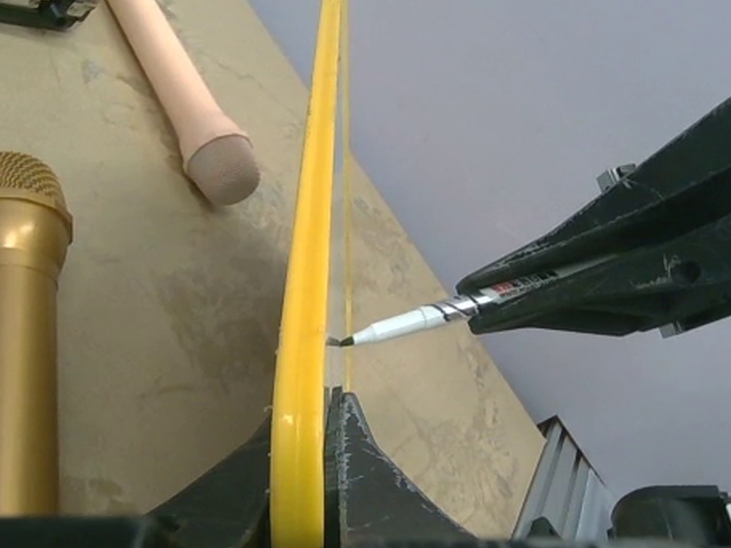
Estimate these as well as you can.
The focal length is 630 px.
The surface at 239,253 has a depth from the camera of 431 millimetres.
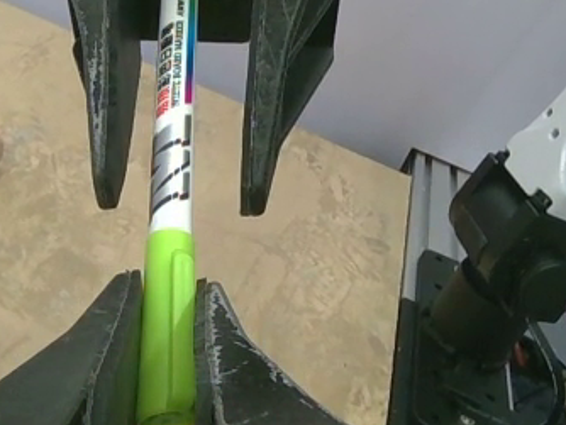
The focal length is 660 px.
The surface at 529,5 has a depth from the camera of 666 millimetres.
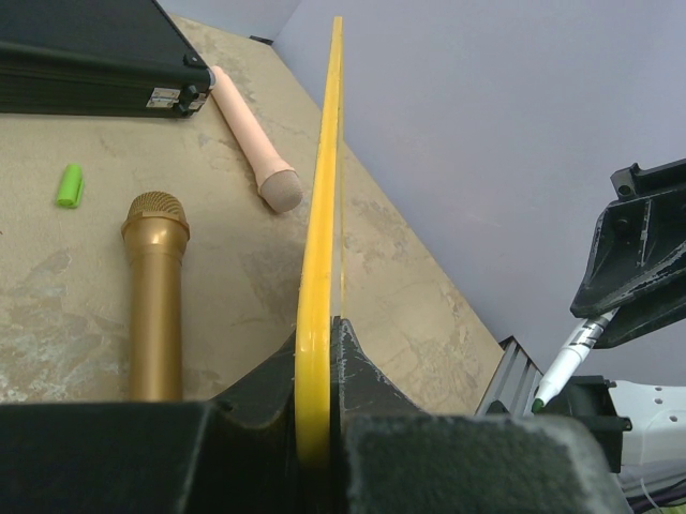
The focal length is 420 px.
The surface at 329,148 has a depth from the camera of 143 millimetres.
